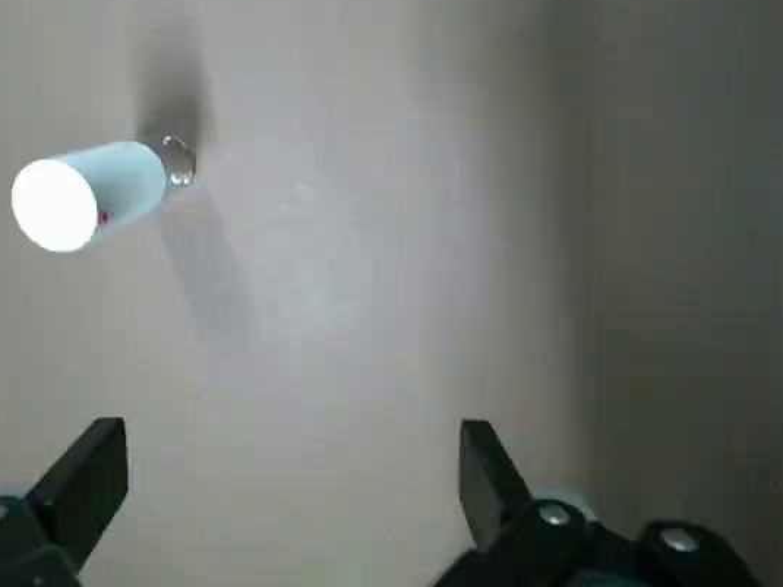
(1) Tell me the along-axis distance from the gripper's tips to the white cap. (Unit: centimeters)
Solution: 21.3 cm
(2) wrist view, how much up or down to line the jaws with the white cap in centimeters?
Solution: 5.3 cm up
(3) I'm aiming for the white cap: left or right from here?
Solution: left
